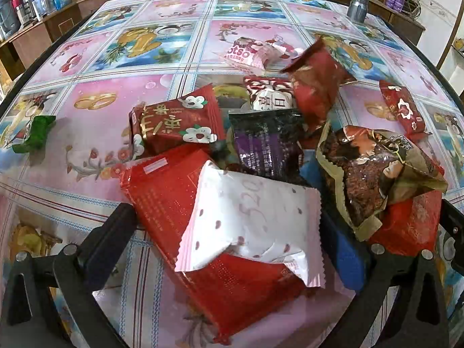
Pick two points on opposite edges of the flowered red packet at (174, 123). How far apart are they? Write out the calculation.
True size ≈ 5.8 cm
Endpoints: (131, 136), (219, 111)
Size in the image = √((219 − 131)² + (136 − 111)²) = 91 px
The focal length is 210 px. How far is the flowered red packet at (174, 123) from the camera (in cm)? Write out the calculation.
Distance from the camera = focal length × true size ÷ size in the image = 210 × 5.8 ÷ 91 = 13.4 cm
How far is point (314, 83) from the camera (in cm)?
11.9
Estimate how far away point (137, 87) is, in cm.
17.9
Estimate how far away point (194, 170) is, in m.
0.109
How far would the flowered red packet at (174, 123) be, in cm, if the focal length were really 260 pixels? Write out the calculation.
Distance from the camera = focal length × true size ÷ size in the image = 260 × 5.8 ÷ 91 = 16.6 cm
